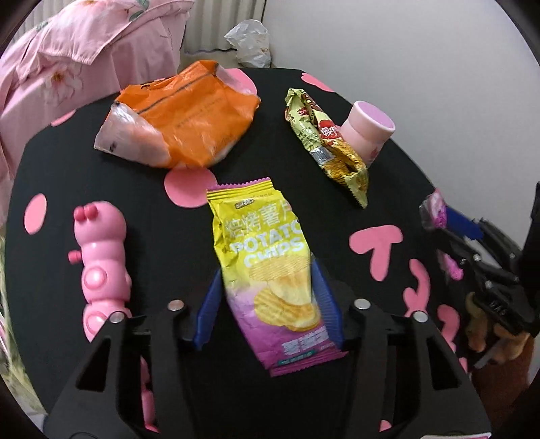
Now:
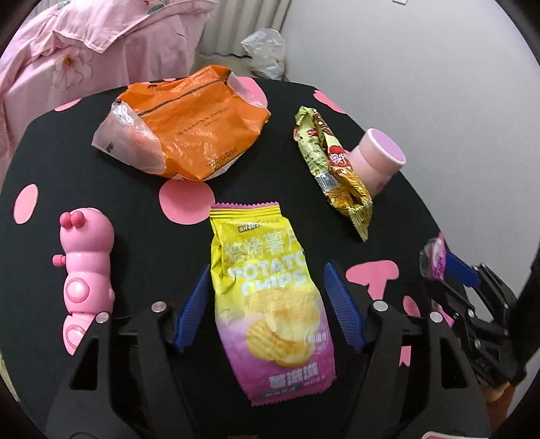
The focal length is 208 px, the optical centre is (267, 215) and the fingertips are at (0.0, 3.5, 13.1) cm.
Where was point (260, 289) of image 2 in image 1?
[262, 259]
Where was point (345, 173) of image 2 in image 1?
[337, 143]
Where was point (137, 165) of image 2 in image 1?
[141, 160]
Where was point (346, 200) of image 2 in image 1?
[341, 169]
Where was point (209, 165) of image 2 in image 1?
[209, 151]
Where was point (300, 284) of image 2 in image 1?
[299, 250]
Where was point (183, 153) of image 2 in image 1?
[183, 143]
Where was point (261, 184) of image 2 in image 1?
[259, 164]
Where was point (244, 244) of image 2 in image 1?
[242, 219]
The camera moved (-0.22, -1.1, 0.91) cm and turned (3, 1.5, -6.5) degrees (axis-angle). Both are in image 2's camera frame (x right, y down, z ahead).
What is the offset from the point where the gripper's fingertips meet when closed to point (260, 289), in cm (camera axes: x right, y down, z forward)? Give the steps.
Same point in image 1: (262, 259)
Lens distortion: too large to triangulate
Depth ~ 10.5 cm
Right of the camera ~ -0.4 cm
Down from the camera ~ 3.9 cm
Offset = (right, down, depth) - fingertips = (-0.4, 3.9, 10.5) - (0.0, 3.5, 13.1) = (-0.4, 0.4, -2.6) cm
Would the fingertips close on that exact spot? maybe
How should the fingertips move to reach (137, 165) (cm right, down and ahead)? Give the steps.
Same point in image 1: (141, 160)
Lens distortion: too large to triangulate
Depth ~ 12.9 cm
Right of the camera ~ -9.7 cm
Down from the camera ~ -3.7 cm
Offset = (right, down, depth) - fingertips = (-9.7, -3.7, 12.9) - (0.0, 3.5, 13.1) = (-9.7, -7.2, -0.2) cm
Would the fingertips close on that exact spot? no
